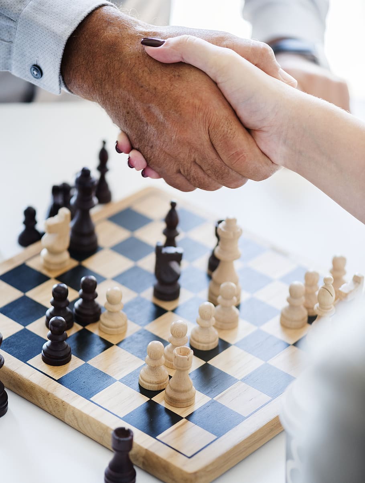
<question>the white chess piece at (56,240) how wide
Answer in a sentence.</question>
<answer>In reality, the white chess piece at (56,240) is 0.024 m wide.</answer>
<question>Bigger object, the white chess piece at (56,240) or the chess piece at (225,259)? answer pls
Answer in a sentence.</question>
<answer>Comparing the white chess piece at (56,240) with the chess piece at (225,259) by longest dimension, the larger is the chess piece.</answer>
<question>What length does the black chess piece at (83,215) have? Answer in a sentence.</question>
<answer>At its longest, the black chess piece at (83,215) measures roughly 0.077 m.</answer>
<question>What's the depth to the white chess piece at (56,240)? Answer in a sentence.</question>
<answer>Looking through the camera, the white chess piece at (56,240) is about 0.883 m away.</answer>
